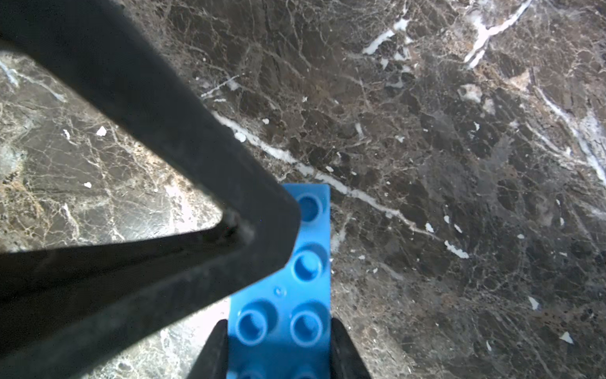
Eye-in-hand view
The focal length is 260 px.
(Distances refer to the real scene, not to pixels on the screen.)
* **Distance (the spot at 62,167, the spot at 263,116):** 147 mm.
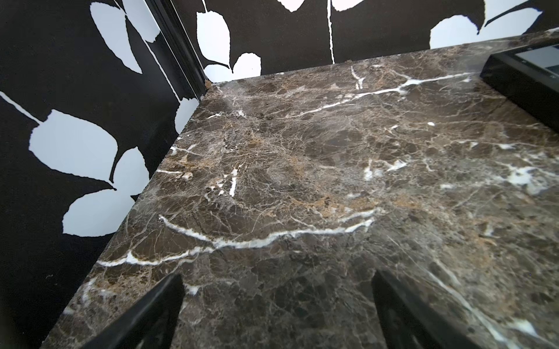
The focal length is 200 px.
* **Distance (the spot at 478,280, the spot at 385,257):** 55 mm.
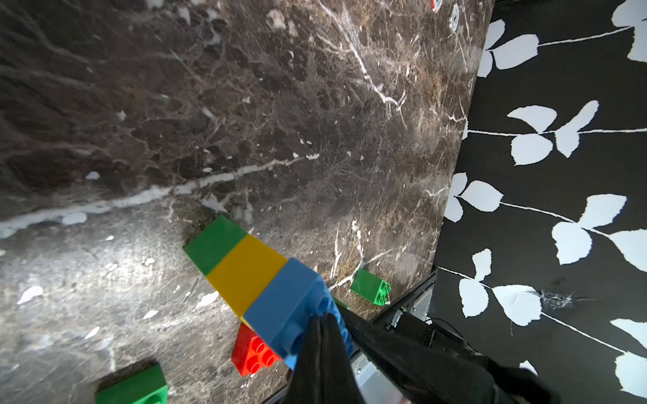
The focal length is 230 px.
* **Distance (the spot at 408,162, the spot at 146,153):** 360 mm.
